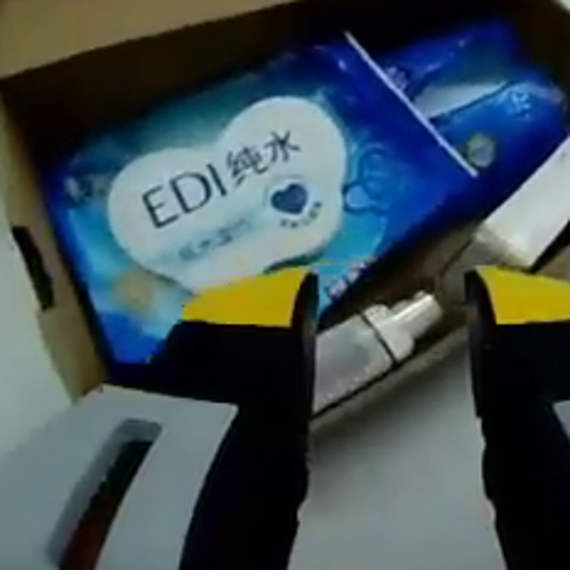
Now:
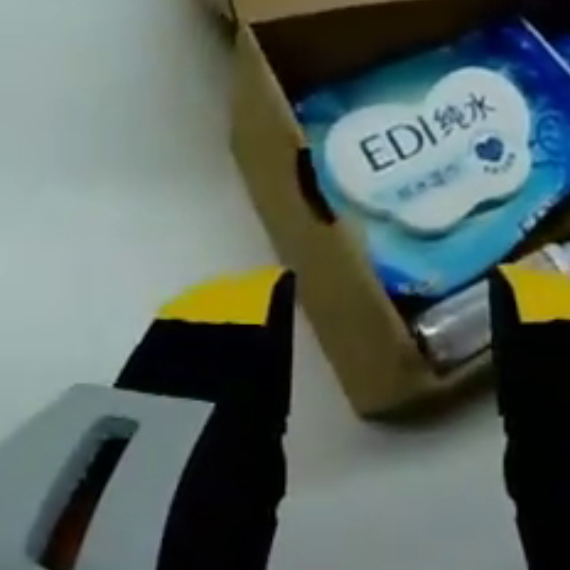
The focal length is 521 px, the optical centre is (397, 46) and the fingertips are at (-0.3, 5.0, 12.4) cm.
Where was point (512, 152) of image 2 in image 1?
[318, 200]
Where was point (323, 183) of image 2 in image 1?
[92, 245]
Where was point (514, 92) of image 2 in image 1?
[329, 123]
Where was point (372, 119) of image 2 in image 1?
[157, 166]
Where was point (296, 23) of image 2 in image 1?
[46, 72]
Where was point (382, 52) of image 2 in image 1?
[173, 86]
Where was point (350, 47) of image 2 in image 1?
[130, 86]
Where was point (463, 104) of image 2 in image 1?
[262, 144]
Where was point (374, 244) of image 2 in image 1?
[158, 310]
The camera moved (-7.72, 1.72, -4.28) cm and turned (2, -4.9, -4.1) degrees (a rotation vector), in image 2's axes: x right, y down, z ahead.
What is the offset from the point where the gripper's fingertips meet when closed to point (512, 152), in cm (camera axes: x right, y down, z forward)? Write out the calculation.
Match in image 1: (318, 200)
Lens distortion: small
Without the rotation = (318, 200) rotated by (-2, 4.9, 4.1) degrees = (351, 214)
Shift in x = 351 - 512 = -161 px
Pixels from centre = 351 - 397 = -46 px
Depth = (focal length * move right - pixels from centre * move ahead) / shift = (521 * (-7.72) - (-46) * (-4.28)) / (-161) = (-4022.12 - 196.88) / (-161) = -4219 / (-161) = 26.2 cm
Right of the camera ≈ 5.9 cm
Down from the camera ≈ 5.5 cm
From the fingertips = (right, down, depth) - fingertips = (5.9, 5.5, 26.2) - (-0.3, 5.0, 12.4) = (6.2, 0.5, 13.8) cm
Is that point where the fingertips would close? no
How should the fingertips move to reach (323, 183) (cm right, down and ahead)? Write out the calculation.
Match in image 1: (92, 245)
Lens distortion: too large to triangulate
Depth by eye ≈ 22.8 cm
Right of the camera ≈ -3.4 cm
Down from the camera ≈ 6.2 cm
From the fingertips = (right, down, depth) - fingertips = (-3.4, 6.2, 22.8) - (-0.3, 5.0, 12.4) = (-3.1, 1.2, 10.4) cm
Is that point where the fingertips would close? no
